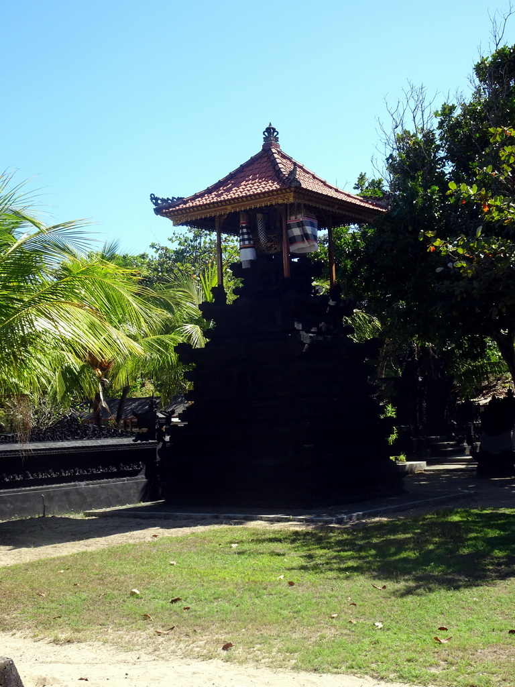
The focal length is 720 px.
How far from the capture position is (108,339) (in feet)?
29.0

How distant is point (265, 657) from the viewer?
201 inches

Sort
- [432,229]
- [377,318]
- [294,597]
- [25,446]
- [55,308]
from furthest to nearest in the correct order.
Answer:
[377,318]
[432,229]
[25,446]
[55,308]
[294,597]

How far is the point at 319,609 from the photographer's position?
618cm

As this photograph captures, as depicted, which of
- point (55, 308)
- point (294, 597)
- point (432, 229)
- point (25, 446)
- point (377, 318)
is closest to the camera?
point (294, 597)

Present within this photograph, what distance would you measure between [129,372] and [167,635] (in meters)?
12.3

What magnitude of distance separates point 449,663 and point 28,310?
5752mm

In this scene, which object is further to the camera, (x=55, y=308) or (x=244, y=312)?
(x=244, y=312)

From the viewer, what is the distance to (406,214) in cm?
1723

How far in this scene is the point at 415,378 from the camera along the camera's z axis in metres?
27.8

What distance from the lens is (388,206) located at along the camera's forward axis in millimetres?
16984

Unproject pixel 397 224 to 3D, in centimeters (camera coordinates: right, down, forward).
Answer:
(339, -288, 1753)

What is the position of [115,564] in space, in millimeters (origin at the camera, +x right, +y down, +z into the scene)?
(-1661, 2587, 8477)

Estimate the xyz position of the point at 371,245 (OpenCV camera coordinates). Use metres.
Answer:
(2.80, -2.39, 17.75)

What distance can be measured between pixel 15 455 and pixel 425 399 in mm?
19328

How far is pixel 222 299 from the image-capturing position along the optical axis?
15.2 meters

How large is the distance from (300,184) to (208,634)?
9399 millimetres

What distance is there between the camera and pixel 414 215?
1717 cm

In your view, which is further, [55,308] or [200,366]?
[200,366]

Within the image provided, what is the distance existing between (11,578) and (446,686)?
540 centimetres

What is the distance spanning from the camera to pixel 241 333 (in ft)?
48.2

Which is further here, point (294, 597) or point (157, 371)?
point (157, 371)

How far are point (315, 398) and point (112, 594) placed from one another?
24.1 feet
